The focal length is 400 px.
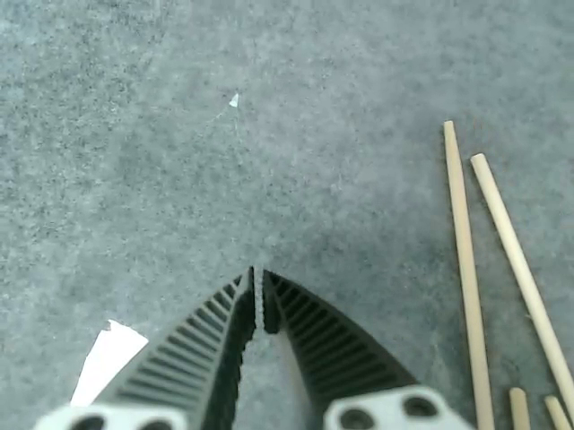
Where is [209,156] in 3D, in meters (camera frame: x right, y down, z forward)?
(-0.034, -0.026, 0.179)

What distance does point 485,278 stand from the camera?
17.5 cm

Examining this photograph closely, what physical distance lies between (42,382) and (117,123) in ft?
0.372

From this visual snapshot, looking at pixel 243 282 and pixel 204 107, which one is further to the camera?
pixel 204 107

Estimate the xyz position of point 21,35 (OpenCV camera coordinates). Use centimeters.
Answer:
(-12.2, -8.3, 18.6)

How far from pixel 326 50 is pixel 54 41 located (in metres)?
0.124

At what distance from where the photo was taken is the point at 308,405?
0.080 m

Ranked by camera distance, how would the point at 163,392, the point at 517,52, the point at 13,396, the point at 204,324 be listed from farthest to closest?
the point at 517,52 > the point at 13,396 > the point at 204,324 > the point at 163,392

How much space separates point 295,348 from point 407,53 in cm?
15.0

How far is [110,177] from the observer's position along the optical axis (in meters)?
0.177

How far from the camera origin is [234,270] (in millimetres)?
173

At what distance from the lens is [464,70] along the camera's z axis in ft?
0.611

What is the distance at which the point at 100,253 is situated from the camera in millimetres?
173

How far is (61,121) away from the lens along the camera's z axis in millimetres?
180

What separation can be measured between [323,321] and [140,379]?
0.045 meters

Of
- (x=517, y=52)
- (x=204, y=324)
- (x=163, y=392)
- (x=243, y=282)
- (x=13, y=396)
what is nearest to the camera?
(x=163, y=392)

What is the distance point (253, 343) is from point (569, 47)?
0.650ft

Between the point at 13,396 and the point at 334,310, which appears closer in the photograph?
the point at 334,310

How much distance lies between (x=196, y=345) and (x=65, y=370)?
0.107 metres

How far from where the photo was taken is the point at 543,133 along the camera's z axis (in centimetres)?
18.3

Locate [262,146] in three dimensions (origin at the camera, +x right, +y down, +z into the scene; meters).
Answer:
(-0.010, -0.031, 0.180)

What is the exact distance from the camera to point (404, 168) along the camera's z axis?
0.590 feet

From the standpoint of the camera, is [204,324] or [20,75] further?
[20,75]
